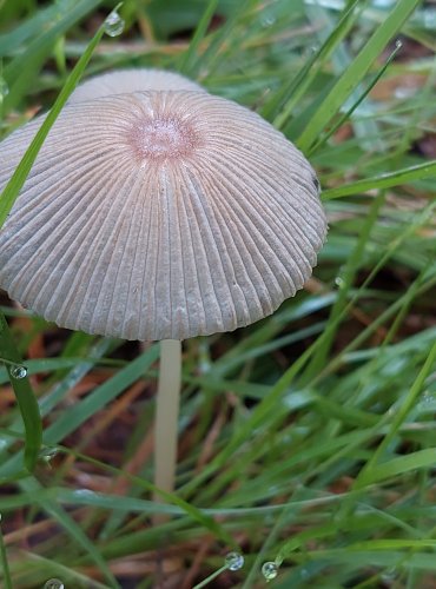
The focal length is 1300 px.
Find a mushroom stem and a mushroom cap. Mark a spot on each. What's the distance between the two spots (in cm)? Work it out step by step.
Mushroom stem: at (167, 414), depth: about 11.1 cm
Mushroom cap: at (131, 84), depth: about 11.3 cm
Difference across the image: about 2.9 cm
Depth difference = 11.3 - 11.1 = 0.2 cm
Distance = sqrt(difference across the image^2 + depth difference^2) = sqrt(2.9^2 + 0.2^2) = 2.9 cm
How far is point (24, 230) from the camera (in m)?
0.09
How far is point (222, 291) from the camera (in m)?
0.09
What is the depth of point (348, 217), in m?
0.14
